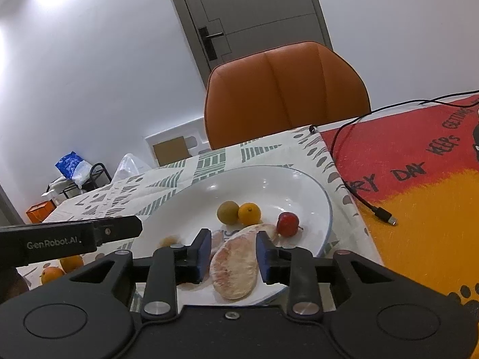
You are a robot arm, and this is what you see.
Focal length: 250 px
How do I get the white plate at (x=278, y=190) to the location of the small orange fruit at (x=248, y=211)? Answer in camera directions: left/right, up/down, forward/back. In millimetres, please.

left 35 millimetres / down 21 millimetres / back 18 millimetres

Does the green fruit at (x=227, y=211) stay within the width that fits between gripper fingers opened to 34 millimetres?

yes

